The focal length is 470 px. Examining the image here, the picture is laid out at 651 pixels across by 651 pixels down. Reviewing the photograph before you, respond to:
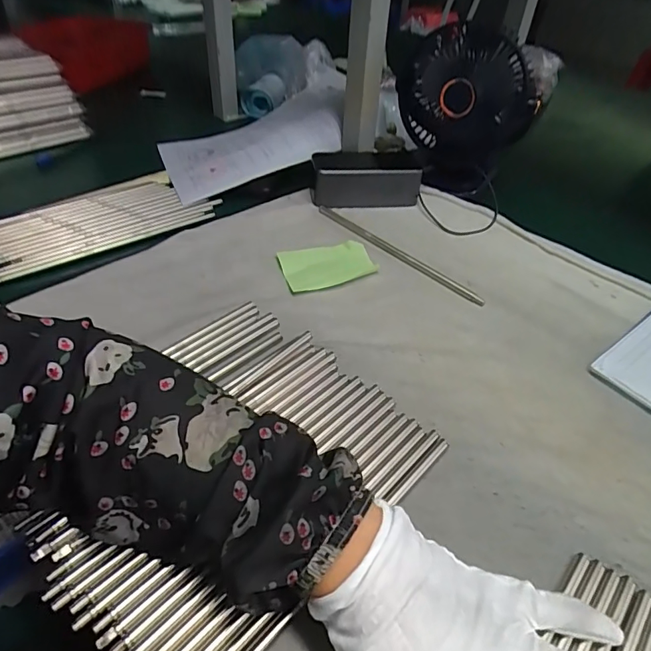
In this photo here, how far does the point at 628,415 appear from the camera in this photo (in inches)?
14.50

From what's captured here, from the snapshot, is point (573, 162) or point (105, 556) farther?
point (573, 162)

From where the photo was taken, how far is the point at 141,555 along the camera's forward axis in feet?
0.865

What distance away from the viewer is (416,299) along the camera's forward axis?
1.512 ft

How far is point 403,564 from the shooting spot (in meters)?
0.222

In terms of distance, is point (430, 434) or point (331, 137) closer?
point (430, 434)

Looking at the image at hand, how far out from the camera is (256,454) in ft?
0.736

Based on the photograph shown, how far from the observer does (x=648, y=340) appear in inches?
16.82

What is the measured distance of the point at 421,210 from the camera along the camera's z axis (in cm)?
59.6

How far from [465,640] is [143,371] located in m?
0.198

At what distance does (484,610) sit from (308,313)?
0.277 meters

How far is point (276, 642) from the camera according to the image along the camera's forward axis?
240 mm

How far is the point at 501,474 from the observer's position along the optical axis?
0.321 meters

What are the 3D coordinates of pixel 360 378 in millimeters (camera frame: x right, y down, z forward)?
(28, 42, 375)

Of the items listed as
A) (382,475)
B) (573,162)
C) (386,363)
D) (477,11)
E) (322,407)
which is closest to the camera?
(382,475)

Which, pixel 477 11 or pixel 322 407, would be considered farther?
pixel 477 11

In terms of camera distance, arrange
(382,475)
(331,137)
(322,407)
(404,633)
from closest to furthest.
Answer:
(404,633)
(382,475)
(322,407)
(331,137)

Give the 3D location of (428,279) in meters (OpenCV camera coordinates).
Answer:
(0.105, -0.047, 0.484)

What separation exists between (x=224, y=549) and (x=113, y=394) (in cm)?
8.7

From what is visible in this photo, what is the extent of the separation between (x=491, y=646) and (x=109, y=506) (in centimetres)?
19.3

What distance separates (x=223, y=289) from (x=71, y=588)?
0.273 metres

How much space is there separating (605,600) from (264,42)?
3.015 feet

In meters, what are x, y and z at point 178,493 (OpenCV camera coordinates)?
(-0.068, 0.078, 0.220)
